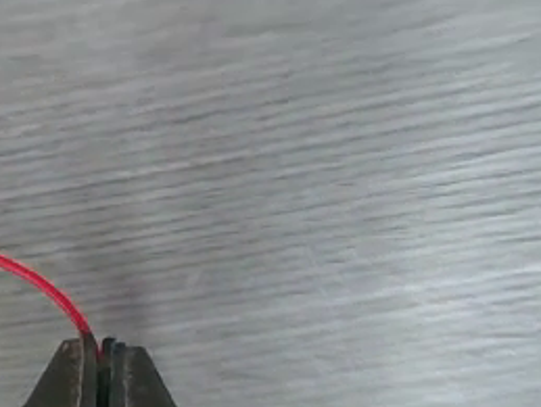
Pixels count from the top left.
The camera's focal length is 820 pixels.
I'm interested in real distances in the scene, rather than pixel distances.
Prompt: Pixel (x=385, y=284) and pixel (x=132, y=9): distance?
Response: ~7.2 centimetres

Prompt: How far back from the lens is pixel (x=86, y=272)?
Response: ~15.7 centimetres

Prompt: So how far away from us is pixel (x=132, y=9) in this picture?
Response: ~15.7 centimetres

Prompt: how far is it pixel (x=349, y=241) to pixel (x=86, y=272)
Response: ~5.1 centimetres

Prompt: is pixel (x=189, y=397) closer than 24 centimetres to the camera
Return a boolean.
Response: true

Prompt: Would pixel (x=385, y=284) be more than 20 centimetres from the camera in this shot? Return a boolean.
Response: false

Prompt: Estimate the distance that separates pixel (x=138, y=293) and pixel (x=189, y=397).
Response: ~2.3 centimetres

